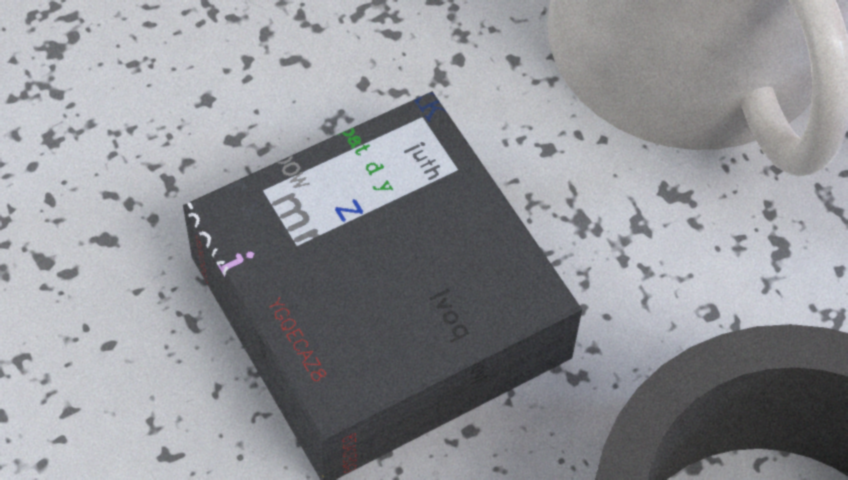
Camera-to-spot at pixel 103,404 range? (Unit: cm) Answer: The estimated depth of the spot at pixel 103,404 from the camera is 49 centimetres.
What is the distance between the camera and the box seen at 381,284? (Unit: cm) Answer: The depth of the box seen at 381,284 is 47 centimetres.
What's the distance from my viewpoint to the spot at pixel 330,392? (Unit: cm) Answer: The camera is separated from the spot at pixel 330,392 by 46 centimetres.
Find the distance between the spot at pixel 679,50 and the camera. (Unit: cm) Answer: From the viewpoint of this photo, the spot at pixel 679,50 is 49 centimetres away.
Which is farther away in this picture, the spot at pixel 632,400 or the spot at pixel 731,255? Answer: From the camera's viewpoint, the farther of the spot at pixel 632,400 and the spot at pixel 731,255 is the spot at pixel 731,255.
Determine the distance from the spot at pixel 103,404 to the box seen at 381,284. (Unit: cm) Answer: Measured point to point, the spot at pixel 103,404 and the box seen at 381,284 are 8 centimetres apart.
